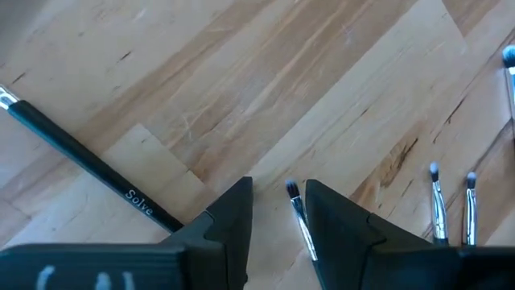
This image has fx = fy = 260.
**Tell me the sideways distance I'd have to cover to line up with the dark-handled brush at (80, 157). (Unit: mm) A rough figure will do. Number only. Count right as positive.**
-67

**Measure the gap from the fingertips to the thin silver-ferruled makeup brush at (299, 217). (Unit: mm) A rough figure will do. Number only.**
12

